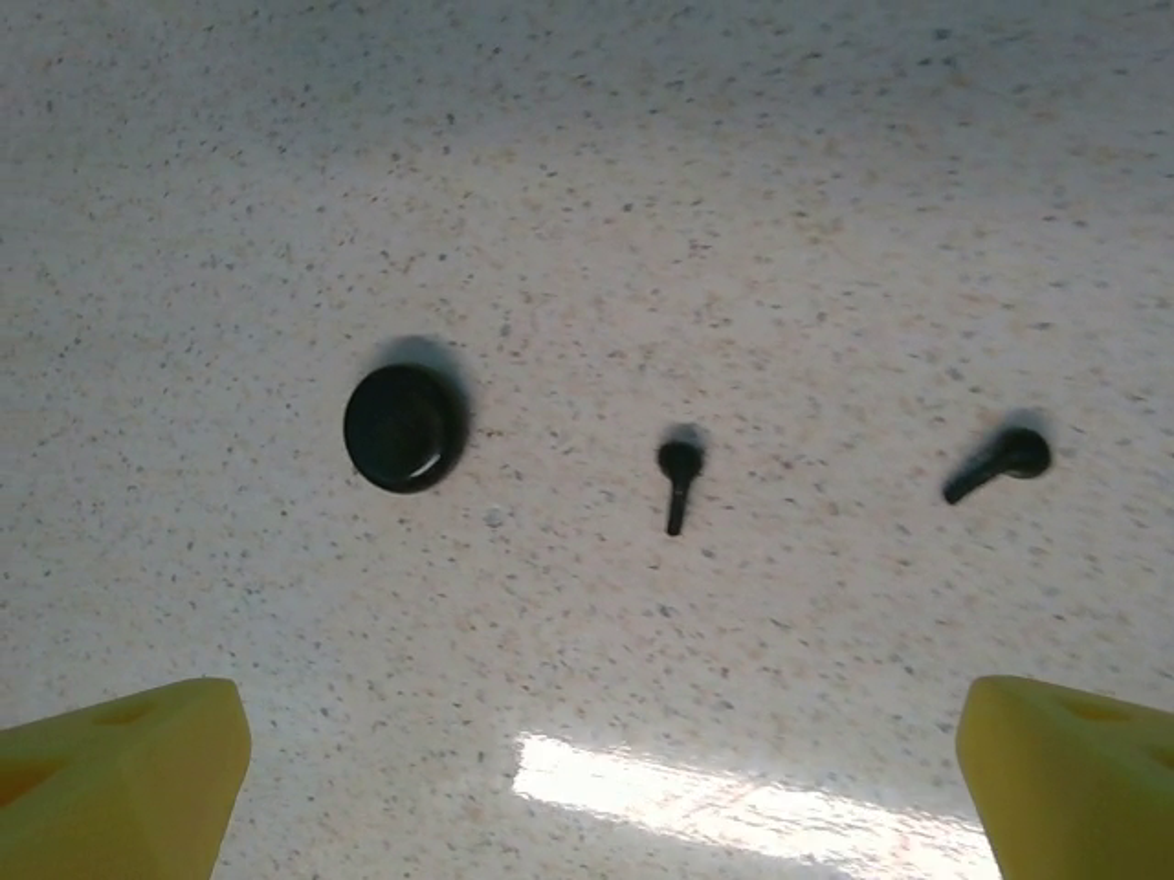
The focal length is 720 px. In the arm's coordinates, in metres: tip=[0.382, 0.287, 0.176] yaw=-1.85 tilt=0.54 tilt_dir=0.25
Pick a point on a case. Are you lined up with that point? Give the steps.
Case: at (679, 481)
Going straight down, the gripper lands at: (735, 546)
Gap right in the picture ≈ -0.017 m
Gap up in the picture ≈ 0.023 m
Picture right, in the arm's axes = (cos(yaw), sin(yaw)) = (cos(-1.85), sin(-1.85)) = (-0.276, -0.961)
Picture up, in the arm's axes = (-sin(yaw), cos(yaw)) = (0.961, -0.276)
Move = gap right × picture right + gap up × picture up = -0.017 × (-0.276, -0.961) + 0.023 × (0.961, -0.276) = (0.027, 0.010) m
Goal = tip + move = (0.382, 0.287) + (0.027, 0.010) = (0.409, 0.297) m
Distance to move = √(0.027² + 0.010²) = 0.029 m
Lined up (within 0.02 m)? 0.029 ≥ 0.02, so no
